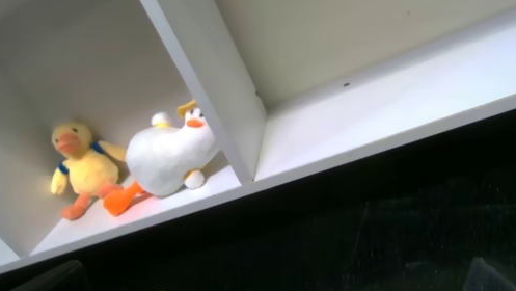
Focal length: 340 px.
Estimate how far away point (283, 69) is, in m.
0.462
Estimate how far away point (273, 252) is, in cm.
36.3
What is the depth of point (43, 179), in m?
0.480
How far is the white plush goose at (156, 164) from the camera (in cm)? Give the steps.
True span: about 7.5 cm
Endpoints: (143, 130), (168, 195)
Span in the image = sqrt((168 - 143)^2 + (195 - 130)^2) = 70 px
Distance from the camera = focal length * true span / span in the image = 340 * 7.5 / 70 = 36.4 cm
